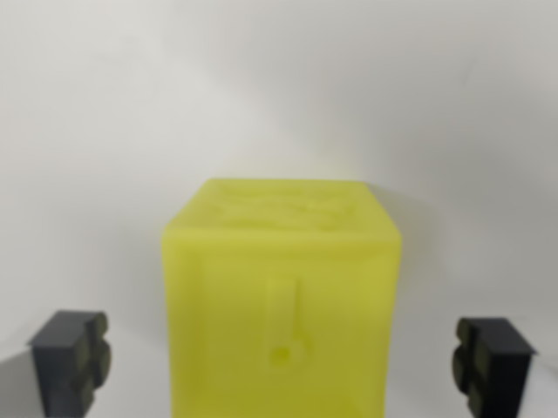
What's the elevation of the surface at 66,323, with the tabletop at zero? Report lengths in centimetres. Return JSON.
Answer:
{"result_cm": 6.1}
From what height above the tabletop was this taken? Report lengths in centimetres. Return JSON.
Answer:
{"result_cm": 14.6}
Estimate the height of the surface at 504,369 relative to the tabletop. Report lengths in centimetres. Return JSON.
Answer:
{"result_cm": 6.8}
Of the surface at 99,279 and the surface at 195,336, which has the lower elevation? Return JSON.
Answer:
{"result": "surface at 99,279"}
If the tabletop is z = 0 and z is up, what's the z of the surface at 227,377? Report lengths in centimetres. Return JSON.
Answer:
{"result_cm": 5.0}
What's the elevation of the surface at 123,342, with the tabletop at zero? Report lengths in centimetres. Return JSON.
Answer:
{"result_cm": 0.0}
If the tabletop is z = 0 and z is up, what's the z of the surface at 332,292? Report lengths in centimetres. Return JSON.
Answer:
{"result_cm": 5.0}
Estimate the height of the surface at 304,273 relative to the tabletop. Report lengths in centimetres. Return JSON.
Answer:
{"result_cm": 4.9}
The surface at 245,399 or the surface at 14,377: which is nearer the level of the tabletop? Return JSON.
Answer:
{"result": "surface at 245,399"}
